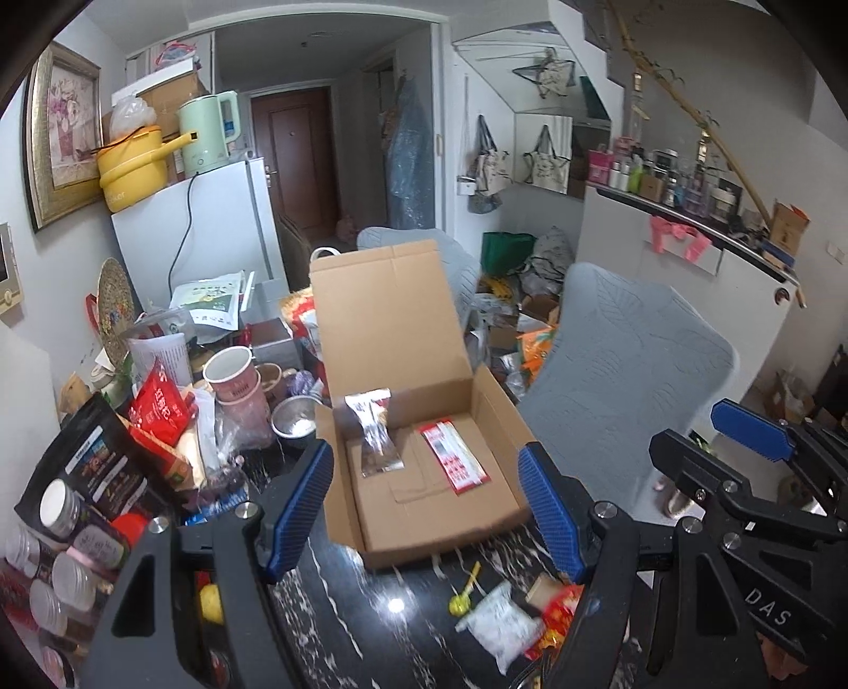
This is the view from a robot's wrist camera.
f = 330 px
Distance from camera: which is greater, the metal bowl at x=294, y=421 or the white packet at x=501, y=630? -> metal bowl
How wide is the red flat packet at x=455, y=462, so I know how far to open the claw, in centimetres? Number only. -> 5.2
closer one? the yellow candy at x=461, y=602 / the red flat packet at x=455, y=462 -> yellow candy
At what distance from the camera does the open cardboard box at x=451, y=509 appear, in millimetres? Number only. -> 429
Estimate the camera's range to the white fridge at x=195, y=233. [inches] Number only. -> 28.3
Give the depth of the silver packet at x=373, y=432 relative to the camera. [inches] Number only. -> 18.1
